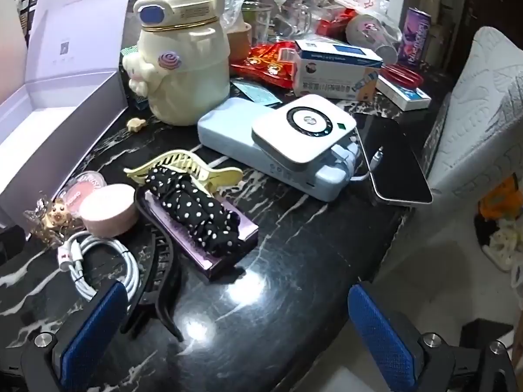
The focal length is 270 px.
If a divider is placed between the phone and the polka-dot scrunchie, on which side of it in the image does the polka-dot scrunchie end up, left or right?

left

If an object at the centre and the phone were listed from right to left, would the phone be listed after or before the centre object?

before

